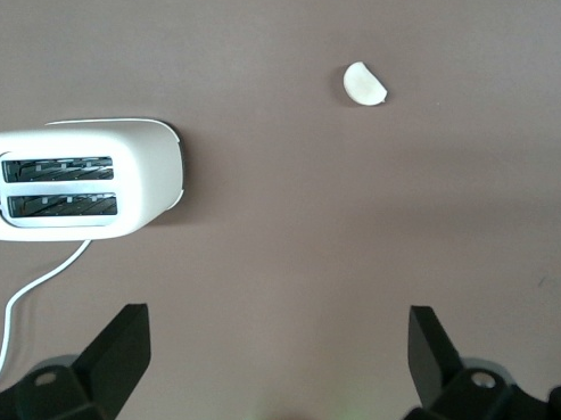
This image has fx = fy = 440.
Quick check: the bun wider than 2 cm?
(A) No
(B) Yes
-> B
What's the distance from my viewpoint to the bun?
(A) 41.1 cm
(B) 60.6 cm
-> B
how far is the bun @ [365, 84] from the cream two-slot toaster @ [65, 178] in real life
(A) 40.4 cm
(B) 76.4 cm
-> A
